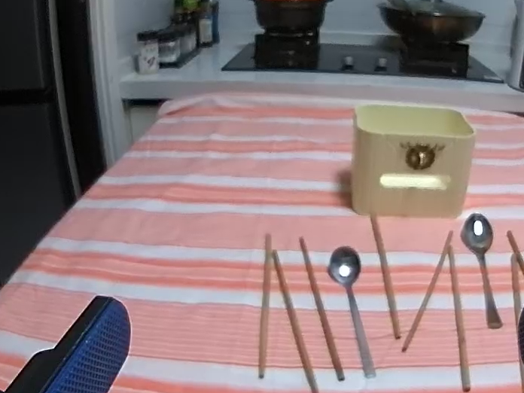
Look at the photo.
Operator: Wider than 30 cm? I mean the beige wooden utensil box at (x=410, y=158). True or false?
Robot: false
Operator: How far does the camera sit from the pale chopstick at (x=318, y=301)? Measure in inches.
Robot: About 18.7 in from the camera.
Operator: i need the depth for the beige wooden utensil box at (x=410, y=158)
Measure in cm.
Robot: 60.2 cm from the camera.
